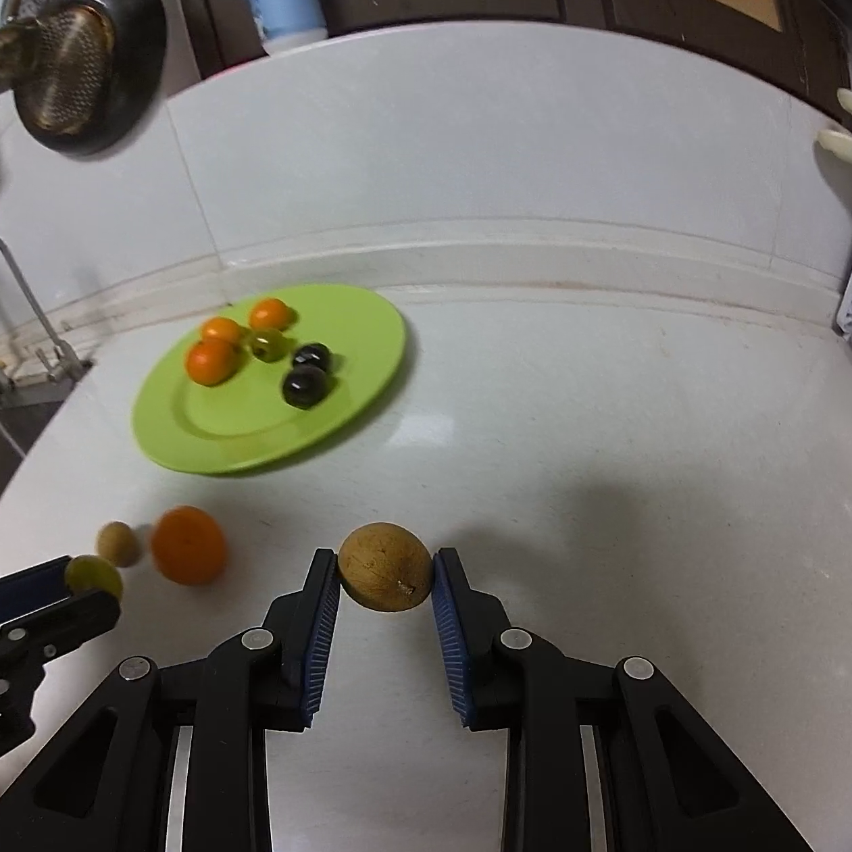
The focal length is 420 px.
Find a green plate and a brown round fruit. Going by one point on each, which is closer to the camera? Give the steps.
Green plate: pixel (238, 424), depth ≈ 27.0 cm
Brown round fruit: pixel (384, 564), depth ≈ 10.4 cm
Compare the depths: 10.4 < 27.0
Answer: brown round fruit
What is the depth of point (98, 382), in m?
0.375
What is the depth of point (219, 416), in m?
0.279
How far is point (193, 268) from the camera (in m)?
0.393
